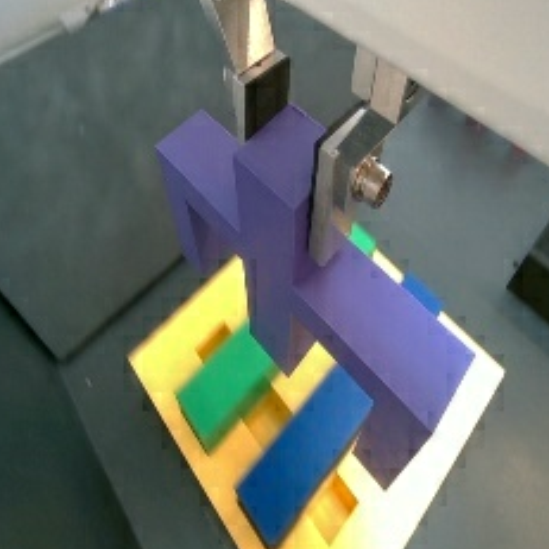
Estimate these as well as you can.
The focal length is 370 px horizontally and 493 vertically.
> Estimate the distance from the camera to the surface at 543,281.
The surface at 543,281 has a depth from the camera of 38.3 centimetres.
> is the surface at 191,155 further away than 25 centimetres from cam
no
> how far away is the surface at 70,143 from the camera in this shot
The distance between the lens and the surface at 70,143 is 37.1 centimetres.
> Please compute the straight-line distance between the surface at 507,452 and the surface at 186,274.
Measured in 3D, the distance from the surface at 507,452 to the surface at 186,274 is 35.0 centimetres.
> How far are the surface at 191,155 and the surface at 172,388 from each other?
A string stretched from the surface at 191,155 to the surface at 172,388 would measure 17.5 centimetres.
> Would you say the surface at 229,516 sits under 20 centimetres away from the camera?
no
